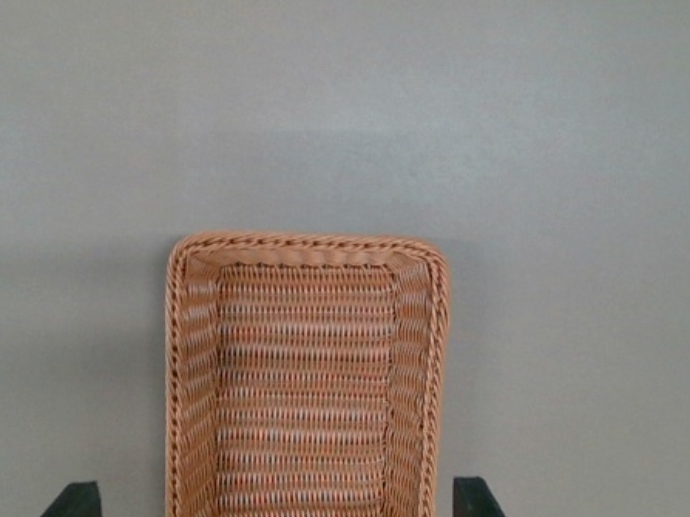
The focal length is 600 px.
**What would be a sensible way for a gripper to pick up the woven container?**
Pinch one of its side walls at the rim, gently enough not to crush the weave.

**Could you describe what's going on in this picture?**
A brown woven basket with a braided rim sits on a plain grey surface, seen from above and cut off by the bottom of the photo. Nothing is inside the part of it that's visible. Two dark tips, probably the gripper's fingers, poke in at the bottom edge on either side of it.

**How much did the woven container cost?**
I can't tell its price, as nothing in the photo shows it.

**What is the distance between pixel (303, 252) and pixel (652, 496), measured point to point in cm? Number only.**
43.6

**the depth at the basket seen at (306, 411) in cm? Number only.**
58.2

